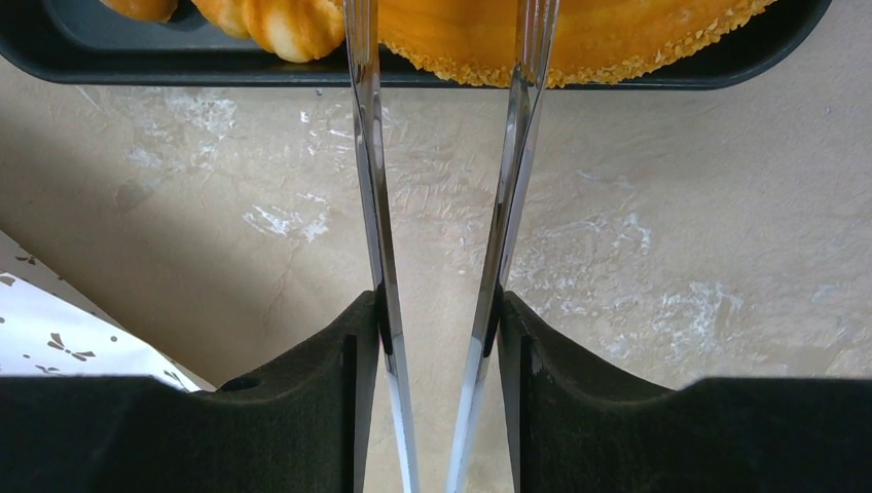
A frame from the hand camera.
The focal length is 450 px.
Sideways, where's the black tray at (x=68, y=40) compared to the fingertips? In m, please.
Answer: Left by 0.176 meters
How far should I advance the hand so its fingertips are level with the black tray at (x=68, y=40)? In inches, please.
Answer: 5.0 inches
